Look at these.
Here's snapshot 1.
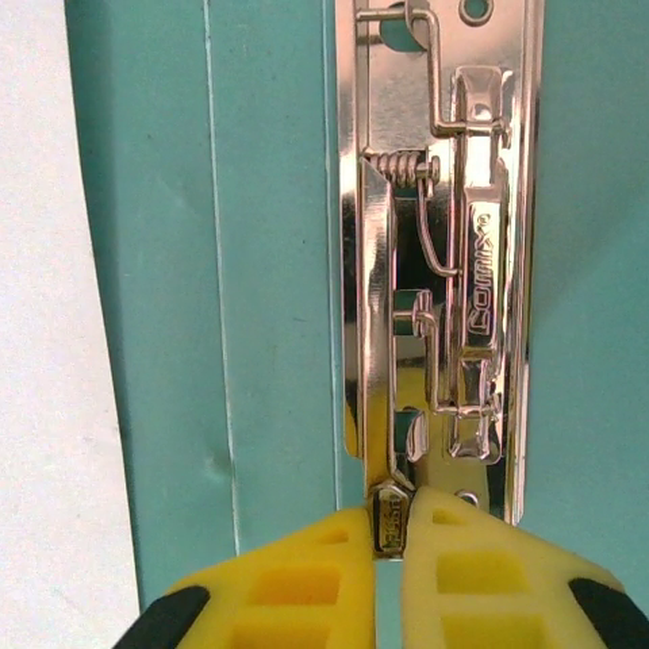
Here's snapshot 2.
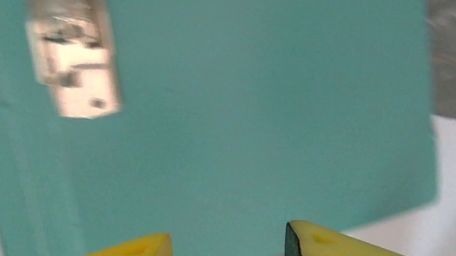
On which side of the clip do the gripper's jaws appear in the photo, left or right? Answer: right
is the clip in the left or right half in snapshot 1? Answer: right
